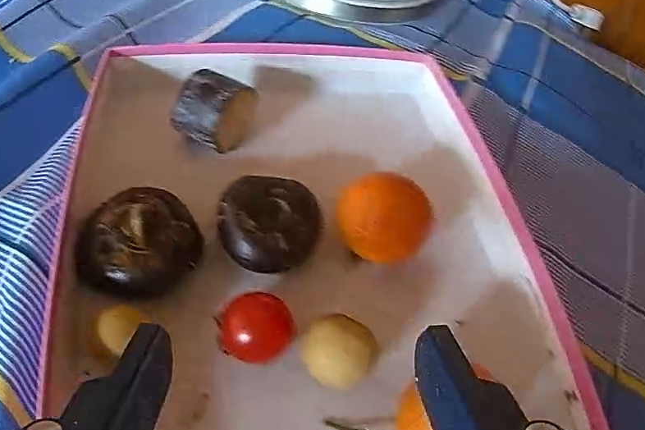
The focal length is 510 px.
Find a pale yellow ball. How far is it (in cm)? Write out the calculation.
Position in the image: (340, 349)
Edge pixels: (306, 330), (369, 372)
Span in the image = sqrt((369 - 306)**2 + (372 - 330)**2) = 76 px
Real span ~ 2.6 cm
Depth = focal length * real span / span in the image = 510 * 2.6 / 76 = 17.4 cm
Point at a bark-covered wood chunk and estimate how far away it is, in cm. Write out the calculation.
Position in the image: (215, 111)
Edge pixels: (177, 97), (249, 124)
Span in the image = sqrt((249 - 177)**2 + (124 - 97)**2) = 77 px
Real span ~ 3.7 cm
Depth = focal length * real span / span in the image = 510 * 3.7 / 77 = 24.5 cm
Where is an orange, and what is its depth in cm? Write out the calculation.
Position in the image: (384, 217)
Edge pixels: (335, 218), (433, 218)
Span in the image = 433 - 335 = 98 px
Real span ~ 4.0 cm
Depth = focal length * real span / span in the image = 510 * 4.0 / 98 = 20.8 cm
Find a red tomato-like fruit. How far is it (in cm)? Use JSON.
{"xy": [257, 327], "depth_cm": 16.6}
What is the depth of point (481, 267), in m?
0.220
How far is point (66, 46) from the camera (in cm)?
27.0
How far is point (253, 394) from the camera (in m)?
0.171
